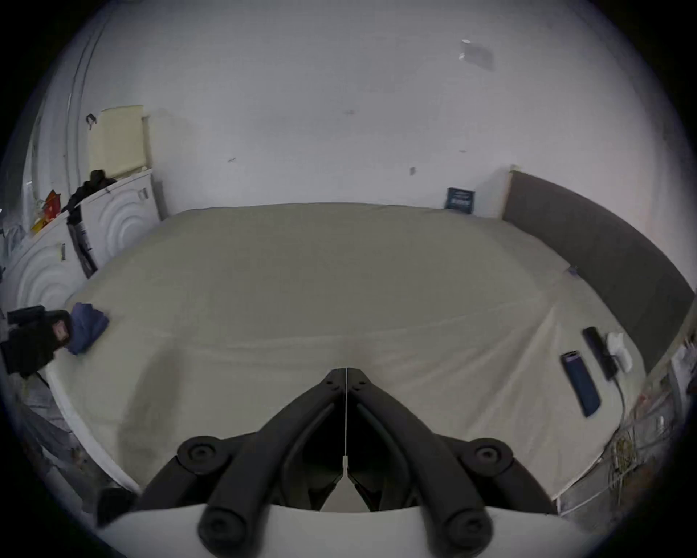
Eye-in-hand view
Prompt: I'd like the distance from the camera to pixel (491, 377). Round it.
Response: 24 centimetres

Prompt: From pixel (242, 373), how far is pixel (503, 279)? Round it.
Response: 60 centimetres

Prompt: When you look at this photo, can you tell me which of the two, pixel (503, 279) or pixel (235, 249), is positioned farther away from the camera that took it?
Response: pixel (235, 249)

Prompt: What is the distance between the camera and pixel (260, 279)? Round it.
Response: 43 centimetres

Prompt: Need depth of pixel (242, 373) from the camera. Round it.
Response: 25 centimetres

